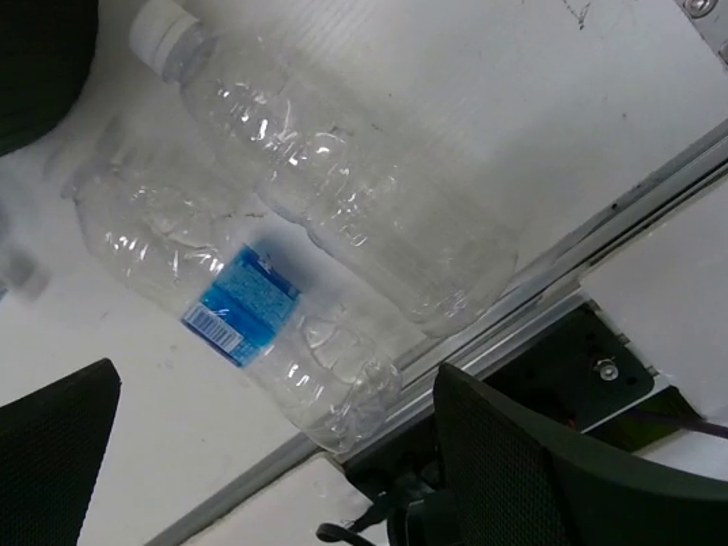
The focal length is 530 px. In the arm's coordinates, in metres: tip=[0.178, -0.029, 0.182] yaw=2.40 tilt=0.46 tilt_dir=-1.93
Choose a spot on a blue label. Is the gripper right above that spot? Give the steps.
Blue label: pixel (249, 302)
Spot straight below the gripper: (343, 204)
Gap right in the picture ≈ -0.044 m
Gap up in the picture ≈ -0.043 m
Picture right, in the arm's axes = (cos(yaw), sin(yaw)) = (cos(2.40), sin(2.40)) = (-0.737, 0.675)
Picture up, in the arm's axes = (-sin(yaw), cos(yaw)) = (-0.675, -0.737)
Move = gap right * picture right + gap up * picture up = -0.044 * (-0.737, 0.675) + (-0.043) * (-0.675, -0.737) = (0.061, 0.002) m
New position = tip + move = (0.178, -0.029) + (0.061, 0.002) = (0.239, -0.027) m
Length of the move = sqrt(0.061^2 + 0.002^2) = 0.061 m
Lined up (within 0.02 m)? 0.061 >= 0.02, so no
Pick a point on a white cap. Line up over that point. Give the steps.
White cap: pixel (162, 22)
Spot straight below the gripper: (343, 204)
Gap right in the picture ≈ -0.097 m
Gap up in the picture ≈ 0.093 m
Picture right, in the arm's axes = (cos(yaw), sin(yaw)) = (cos(2.40), sin(2.40)) = (-0.737, 0.675)
Picture up, in the arm's axes = (-sin(yaw), cos(yaw)) = (-0.675, -0.737)
Move = gap right * picture right + gap up * picture up = -0.097 * (-0.737, 0.675) + 0.093 * (-0.675, -0.737) = (0.009, -0.134) m
New position = tip + move = (0.178, -0.029) + (0.009, -0.134) = (0.187, -0.163) m
Length of the move = sqrt(0.009^2 + (-0.134)^2) = 0.134 m
Lined up already (within 0.02 m)? 0.134 >= 0.02, so no
